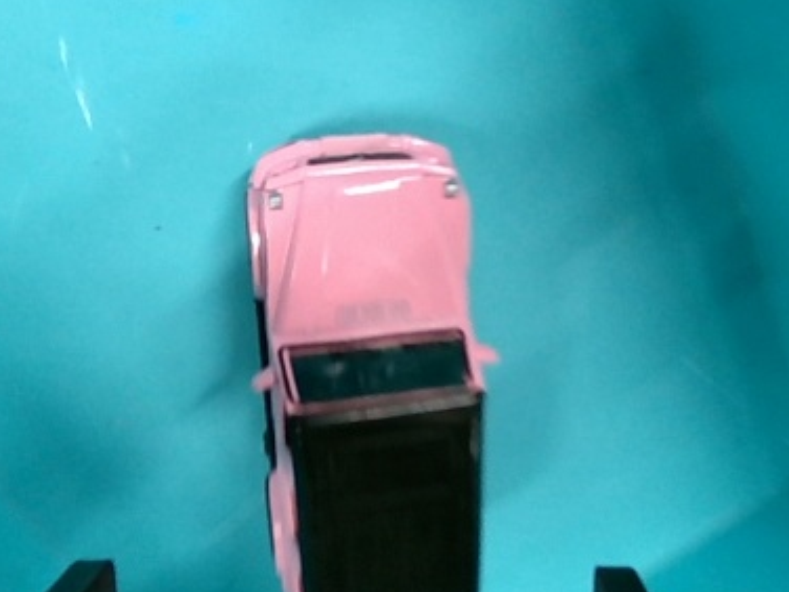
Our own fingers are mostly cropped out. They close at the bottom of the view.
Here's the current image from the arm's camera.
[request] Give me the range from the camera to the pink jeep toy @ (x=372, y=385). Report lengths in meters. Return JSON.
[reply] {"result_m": 0.181}
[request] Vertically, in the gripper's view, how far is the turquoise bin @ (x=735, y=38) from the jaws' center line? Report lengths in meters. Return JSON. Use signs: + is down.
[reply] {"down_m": -0.117}
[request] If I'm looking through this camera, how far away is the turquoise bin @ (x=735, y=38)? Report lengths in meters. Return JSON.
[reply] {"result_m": 0.200}
